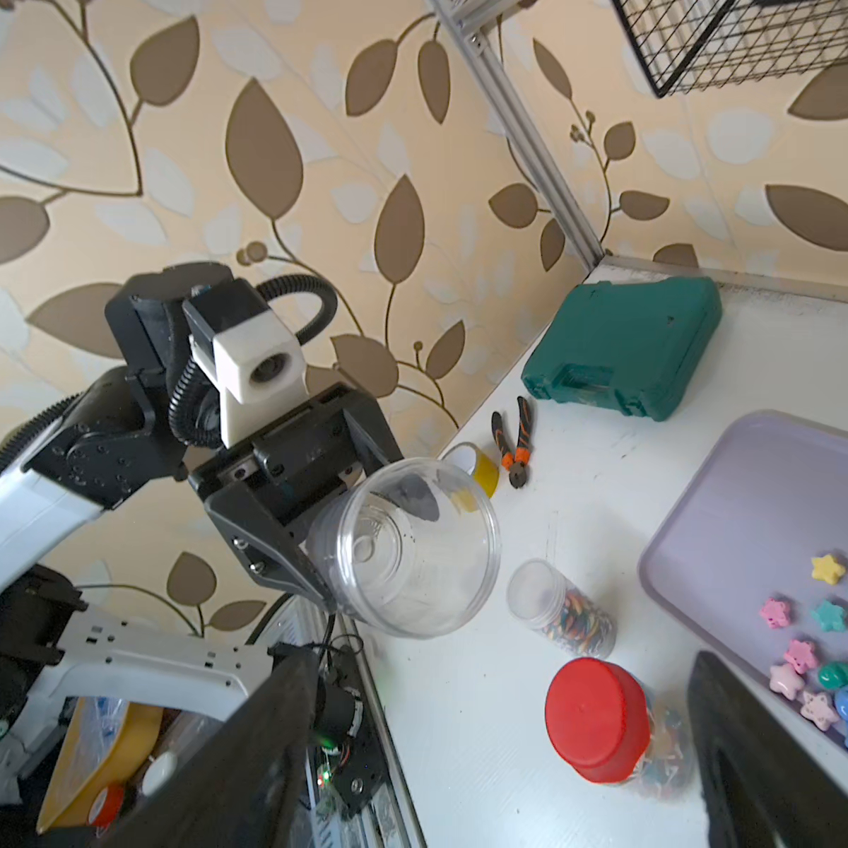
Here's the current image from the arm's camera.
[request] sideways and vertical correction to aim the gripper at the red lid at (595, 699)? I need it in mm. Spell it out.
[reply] Seventy-five millimetres right / two hundred twenty-eight millimetres down.
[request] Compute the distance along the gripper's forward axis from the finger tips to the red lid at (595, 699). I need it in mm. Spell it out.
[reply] One hundred fifty-four millimetres.
